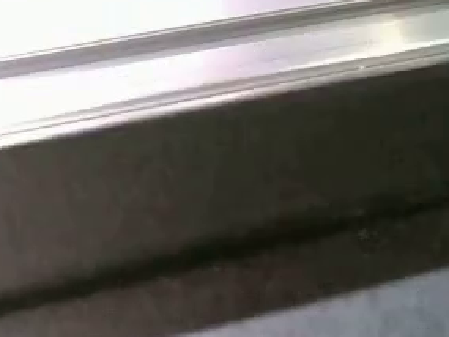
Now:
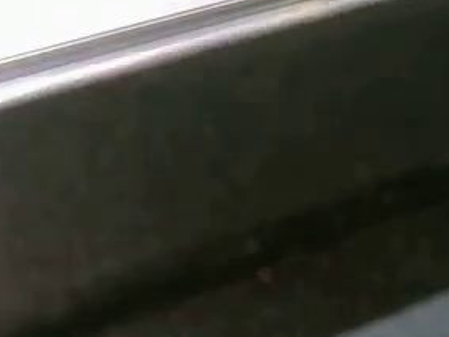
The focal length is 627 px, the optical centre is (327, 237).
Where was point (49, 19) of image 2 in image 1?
[148, 9]
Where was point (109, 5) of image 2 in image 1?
[203, 0]
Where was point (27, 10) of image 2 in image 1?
out of view
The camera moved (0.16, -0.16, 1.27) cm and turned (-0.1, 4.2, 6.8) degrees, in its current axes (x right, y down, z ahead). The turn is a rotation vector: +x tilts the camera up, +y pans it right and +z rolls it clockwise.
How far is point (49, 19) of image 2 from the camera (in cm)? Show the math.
Match in image 1: (148, 9)
Lens distortion: small
With the camera's turn undone = (148, 9) rotated by (0.1, -4.2, -6.8) degrees = (70, 28)
Parallax in x = 70 - 49 = 21 px
Pixels from centre = 70 - 327 = -257 px
Depth = (focal length · move right - pixels from centre · move ahead) / parallax = (627 · 0.16 - (-257) · 1.27) / 21 = (100.32 - (-326.39)) / 21 = 426.71 / 21 = 20.3 cm
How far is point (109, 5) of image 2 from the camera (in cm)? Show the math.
Match in image 1: (203, 0)
Lens distortion: small
With the camera's turn undone = (203, 0) rotated by (0.1, -4.2, -6.8) degrees = (126, 14)
Parallax in x = 126 - 109 = 17 px
Pixels from centre = 126 - 327 = -201 px
Depth = (focal length · move right - pixels from centre · move ahead) / parallax = (627 · 0.16 - (-201) · 1.27) / 17 = (100.32 - (-255.27)) / 17 = 355.59 / 17 = 20.9 cm
